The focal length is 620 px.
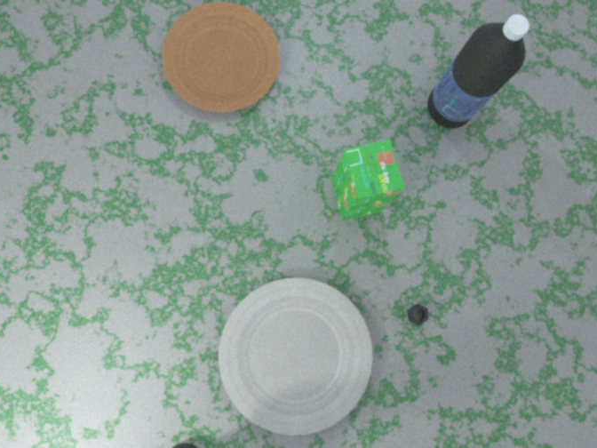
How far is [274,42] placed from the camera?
112.1cm

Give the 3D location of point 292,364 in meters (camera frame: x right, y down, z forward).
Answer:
(-0.010, 0.237, 1.044)

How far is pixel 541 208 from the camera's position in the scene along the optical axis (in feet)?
3.67

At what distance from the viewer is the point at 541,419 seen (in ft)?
3.46

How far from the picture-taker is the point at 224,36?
1.14 metres

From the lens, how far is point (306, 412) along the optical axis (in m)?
1.03

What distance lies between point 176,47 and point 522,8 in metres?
0.66

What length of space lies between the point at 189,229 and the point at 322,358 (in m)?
0.32

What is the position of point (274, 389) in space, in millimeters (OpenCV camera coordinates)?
(-41, 276, 1036)

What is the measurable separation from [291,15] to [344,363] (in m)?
0.64

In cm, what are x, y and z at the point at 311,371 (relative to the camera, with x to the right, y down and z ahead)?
(2.2, 24.7, 104.4)

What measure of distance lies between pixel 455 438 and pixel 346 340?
0.25 meters

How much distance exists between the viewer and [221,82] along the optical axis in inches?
44.10

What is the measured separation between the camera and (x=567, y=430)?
1.05 m

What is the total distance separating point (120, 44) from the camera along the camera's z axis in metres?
1.13

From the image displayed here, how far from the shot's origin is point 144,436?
1016 mm

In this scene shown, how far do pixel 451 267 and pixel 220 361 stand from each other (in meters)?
0.43

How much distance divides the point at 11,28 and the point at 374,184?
71.8cm
